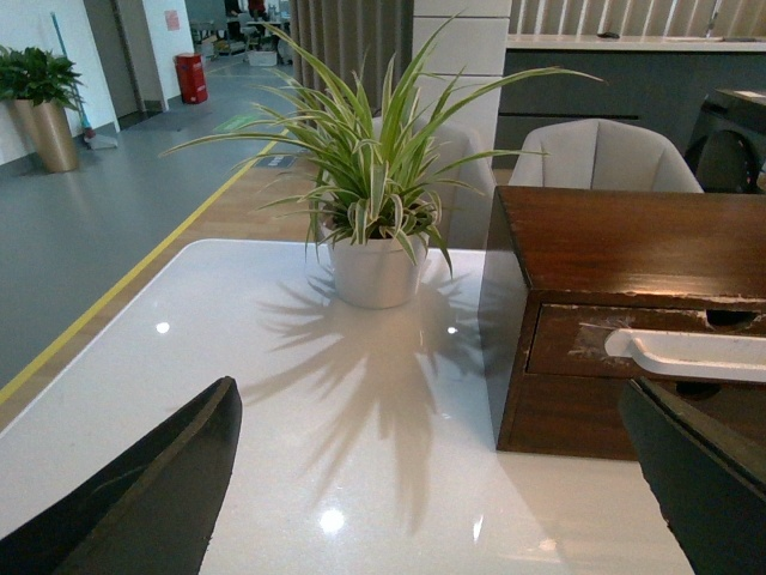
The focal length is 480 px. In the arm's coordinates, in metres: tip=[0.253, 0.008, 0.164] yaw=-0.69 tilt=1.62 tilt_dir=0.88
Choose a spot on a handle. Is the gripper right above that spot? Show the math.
Handle: pixel (694, 355)
Spot straight below the gripper: below the image
Offset right in the image ≈ 0.263 m
Offset up in the image ≈ 0.250 m
Image right, in the arm's axes = (cos(yaw), sin(yaw)) = (cos(-0.69), sin(-0.69)) = (0.771, -0.637)
Image up, in the arm's axes = (-sin(yaw), cos(yaw)) = (0.637, 0.771)
Move = offset right × image right + offset up × image up = 0.263 × (0.771, -0.637) + 0.250 × (0.637, 0.771) = (0.362, 0.025) m
New position = tip + move = (0.253, 0.008) + (0.362, 0.025) = (0.615, 0.033) m
Distance to move = √(0.362² + 0.025²) = 0.363 m
Lined up (within 0.02 m)? 0.363 ≥ 0.02, so no
